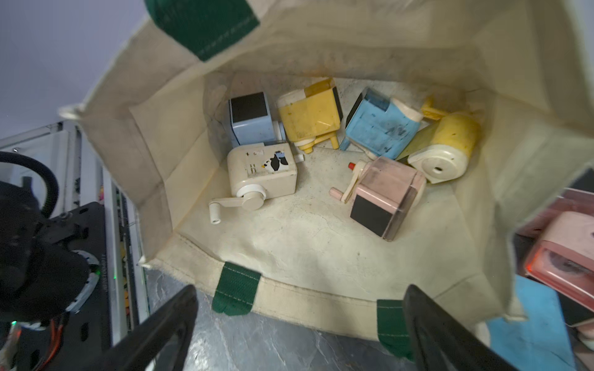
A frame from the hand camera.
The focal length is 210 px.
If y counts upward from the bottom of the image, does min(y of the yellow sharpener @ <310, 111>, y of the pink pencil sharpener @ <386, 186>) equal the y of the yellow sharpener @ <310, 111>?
no
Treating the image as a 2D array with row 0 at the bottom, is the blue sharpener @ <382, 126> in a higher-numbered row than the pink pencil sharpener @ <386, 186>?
yes
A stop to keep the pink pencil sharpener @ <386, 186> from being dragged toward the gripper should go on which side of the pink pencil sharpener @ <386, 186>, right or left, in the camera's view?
left
